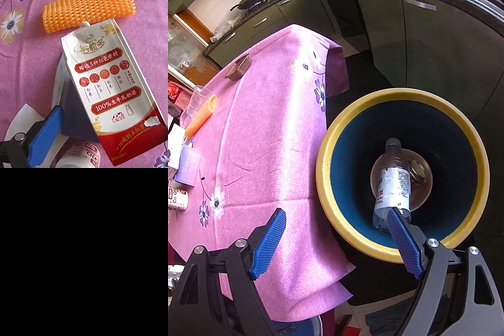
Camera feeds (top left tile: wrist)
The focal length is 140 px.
Prompt: Would you say the white paper napkin seen at <21, 123> or the spot at pixel <66, 51> is farther from the camera?
1) the spot at pixel <66, 51> 2) the white paper napkin seen at <21, 123>
Response: 2) the white paper napkin seen at <21, 123>

Prompt: ok so the red-and-white milk carton seen at <114, 93> and the spot at pixel <7, 82>, which one is further away from the camera in this shot
1) the spot at pixel <7, 82> 2) the red-and-white milk carton seen at <114, 93>
Response: 1) the spot at pixel <7, 82>

Prompt: From where this photo was taken, how far away is the silver-white sachet seen at <59, 83>?
1) 40 centimeters 2) 8 centimeters 3) 18 centimeters
Response: 3) 18 centimeters

